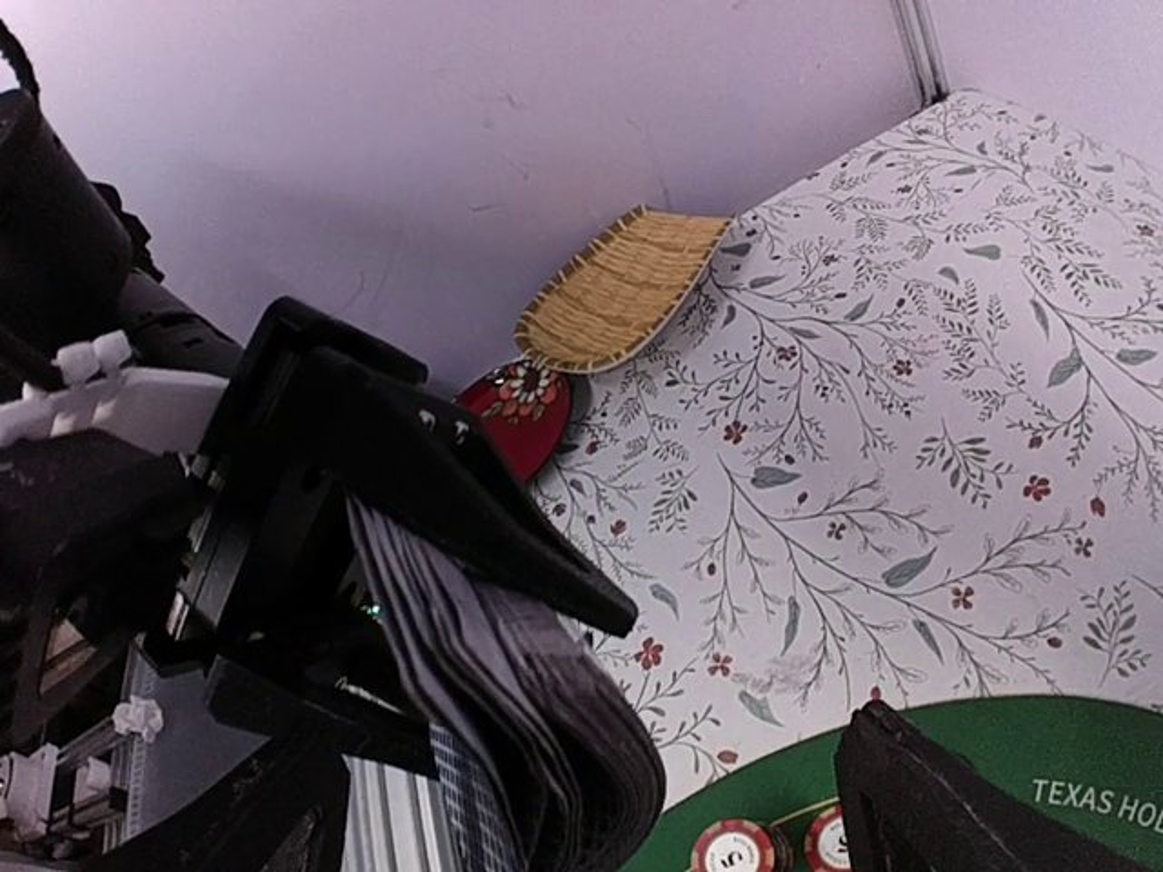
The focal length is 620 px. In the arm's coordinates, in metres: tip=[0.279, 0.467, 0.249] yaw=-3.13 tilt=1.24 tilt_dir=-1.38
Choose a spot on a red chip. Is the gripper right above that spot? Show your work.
Red chip: pixel (733, 845)
Spot straight below the gripper: (593, 749)
Offset right in the image ~ -0.036 m (measured parallel to the ground, though from here the point appears right of the landing spot)
Offset up in the image ~ -0.005 m
Image right, in the arm's axes = (cos(yaw), sin(yaw)) = (cos(-3.13), sin(-3.13)) = (-1.000, -0.012)
Image up, in the arm's axes = (-sin(yaw), cos(yaw)) = (0.012, -1.000)
Move = offset right * image right + offset up * image up = -0.036 * (-1.000, -0.012) + (-0.005) * (0.012, -1.000) = (0.036, 0.005) m
Target = tip + move = (0.279, 0.467) + (0.036, 0.005) = (0.315, 0.472) m
Length of the move = sqrt(0.036**2 + 0.005**2) = 0.036 m
Lined up (within 0.02 m)? 0.036 >= 0.02, so no
